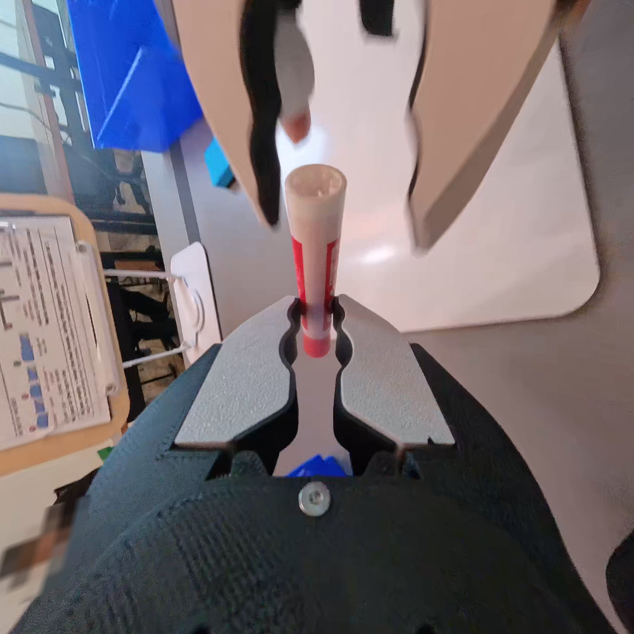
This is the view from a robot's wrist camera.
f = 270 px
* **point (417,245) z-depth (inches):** 3.7
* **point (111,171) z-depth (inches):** 75.7
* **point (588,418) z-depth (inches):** 6.3
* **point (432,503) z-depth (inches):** 1.9
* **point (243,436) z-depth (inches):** 2.5
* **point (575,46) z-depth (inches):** 5.5
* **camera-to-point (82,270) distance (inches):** 13.9
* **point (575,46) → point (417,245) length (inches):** 6.4
